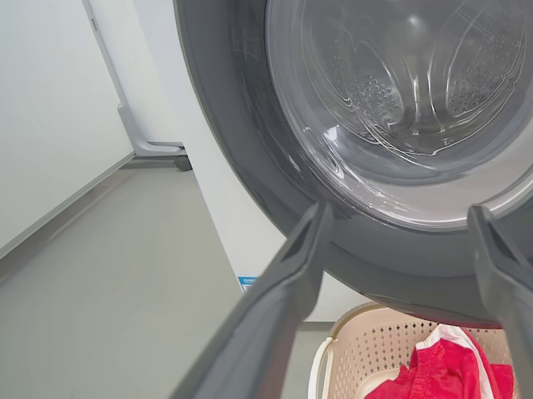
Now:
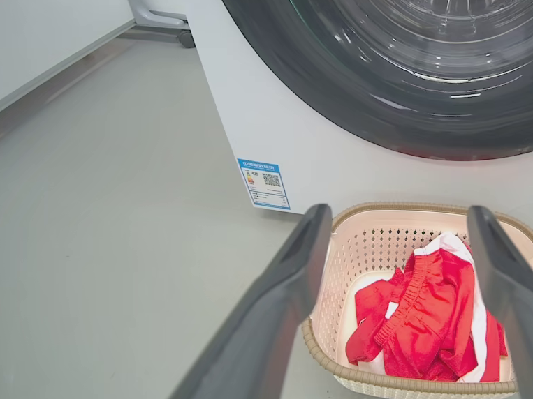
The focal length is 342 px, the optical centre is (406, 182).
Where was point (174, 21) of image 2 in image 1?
[172, 149]
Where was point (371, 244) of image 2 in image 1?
[373, 344]
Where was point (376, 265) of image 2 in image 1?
[380, 365]
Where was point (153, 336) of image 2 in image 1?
out of view
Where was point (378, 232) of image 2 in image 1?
[378, 331]
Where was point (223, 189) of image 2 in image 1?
[223, 306]
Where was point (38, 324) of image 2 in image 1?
out of view
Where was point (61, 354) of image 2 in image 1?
out of view
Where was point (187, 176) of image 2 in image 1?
[188, 297]
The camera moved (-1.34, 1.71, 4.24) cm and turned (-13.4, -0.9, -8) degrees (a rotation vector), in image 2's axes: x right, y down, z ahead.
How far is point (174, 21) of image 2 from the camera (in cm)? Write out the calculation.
Same point in image 1: (172, 149)
Lens distortion: too large to triangulate
Estimated depth: about 90.9 cm
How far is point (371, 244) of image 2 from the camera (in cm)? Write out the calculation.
Same point in image 1: (373, 344)
Lens distortion: small
Corrected for the turn = (373, 344) rotated by (13.4, 0.9, 8) degrees = (365, 249)
Disparity in x = 365 - 371 = -6 px, too small to triangulate
Estimated depth: about 48.5 cm
